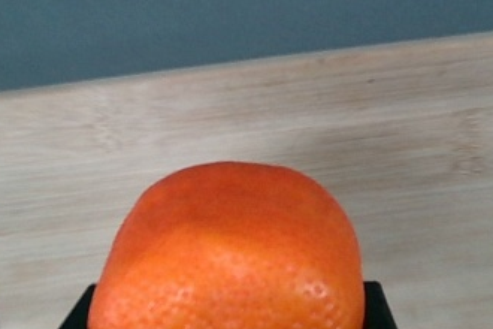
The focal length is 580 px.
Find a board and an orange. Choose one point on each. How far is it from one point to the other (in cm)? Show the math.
Board: at (389, 153), depth ~ 29.7 cm
Orange: at (224, 310), depth ~ 11.7 cm
Difference in the image plane ~ 7.2 cm
Depth difference = 29.7 - 11.7 = 18.0 cm
Straight-line distance = sqrt(difference in the image plane**2 + depth difference**2) = sqrt(7.2**2 + 18.0**2) = 19.4 cm
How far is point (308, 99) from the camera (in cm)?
28.9
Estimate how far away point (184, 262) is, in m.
0.120
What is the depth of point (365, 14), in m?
0.290
